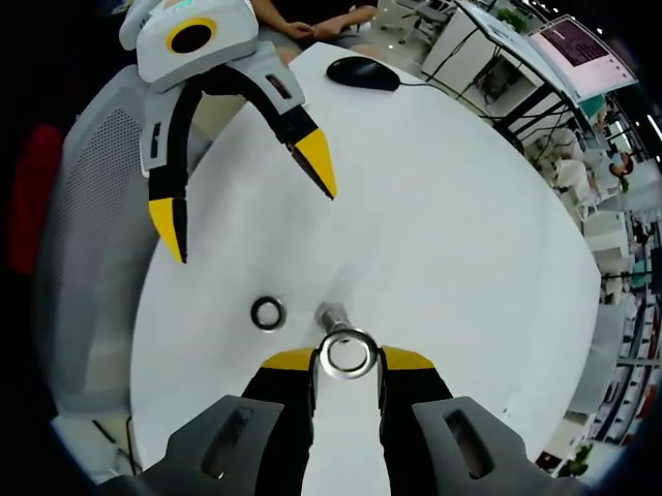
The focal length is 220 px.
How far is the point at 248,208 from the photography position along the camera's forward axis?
211 mm

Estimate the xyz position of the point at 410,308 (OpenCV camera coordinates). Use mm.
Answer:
(77, 60, 223)

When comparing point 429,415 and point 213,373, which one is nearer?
point 429,415

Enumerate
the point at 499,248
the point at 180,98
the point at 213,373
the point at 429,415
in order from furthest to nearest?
1. the point at 499,248
2. the point at 213,373
3. the point at 180,98
4. the point at 429,415

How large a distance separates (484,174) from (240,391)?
1.420 ft

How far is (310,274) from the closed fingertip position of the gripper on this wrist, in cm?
10.1

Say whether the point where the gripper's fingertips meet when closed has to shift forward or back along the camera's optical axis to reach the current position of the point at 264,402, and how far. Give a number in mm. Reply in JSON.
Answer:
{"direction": "back", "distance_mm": 71}

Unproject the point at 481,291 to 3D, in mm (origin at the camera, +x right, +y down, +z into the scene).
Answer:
(186, 51, 240)

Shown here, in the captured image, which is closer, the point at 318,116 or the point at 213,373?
the point at 213,373

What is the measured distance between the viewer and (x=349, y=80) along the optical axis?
0.24 meters

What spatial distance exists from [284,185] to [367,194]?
0.293ft

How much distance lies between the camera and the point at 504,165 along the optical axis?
28.1 cm

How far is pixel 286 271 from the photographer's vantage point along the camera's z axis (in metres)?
0.21

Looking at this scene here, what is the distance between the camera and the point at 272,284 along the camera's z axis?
0.674ft

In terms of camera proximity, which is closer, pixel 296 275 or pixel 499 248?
pixel 296 275

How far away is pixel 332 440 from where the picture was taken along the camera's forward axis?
19.0 cm

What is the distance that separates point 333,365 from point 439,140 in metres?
0.31

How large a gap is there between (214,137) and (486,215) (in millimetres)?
379

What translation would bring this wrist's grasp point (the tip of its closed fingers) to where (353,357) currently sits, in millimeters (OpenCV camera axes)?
(11, 45, 82)

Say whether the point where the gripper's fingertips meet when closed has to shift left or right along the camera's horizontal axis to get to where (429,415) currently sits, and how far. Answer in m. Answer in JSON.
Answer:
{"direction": "right", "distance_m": 0.023}

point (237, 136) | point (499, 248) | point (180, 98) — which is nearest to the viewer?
point (180, 98)

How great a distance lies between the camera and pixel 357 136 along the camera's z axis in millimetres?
241

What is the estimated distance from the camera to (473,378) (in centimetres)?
22.5

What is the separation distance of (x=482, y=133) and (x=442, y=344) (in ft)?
1.15

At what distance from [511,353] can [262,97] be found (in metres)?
0.43

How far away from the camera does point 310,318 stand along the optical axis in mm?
206

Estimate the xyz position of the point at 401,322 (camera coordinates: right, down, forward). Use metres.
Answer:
(0.067, 0.074, 0.219)
